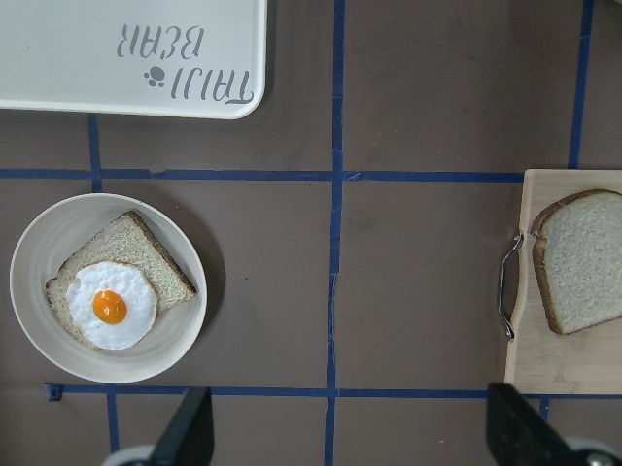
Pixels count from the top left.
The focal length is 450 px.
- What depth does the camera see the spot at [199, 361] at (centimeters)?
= 49.2
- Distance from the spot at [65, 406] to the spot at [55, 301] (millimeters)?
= 130
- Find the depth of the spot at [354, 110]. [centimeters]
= 44.4
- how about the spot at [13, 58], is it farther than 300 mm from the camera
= Yes
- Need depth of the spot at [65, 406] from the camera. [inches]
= 19.8
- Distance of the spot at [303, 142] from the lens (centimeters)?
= 45.0
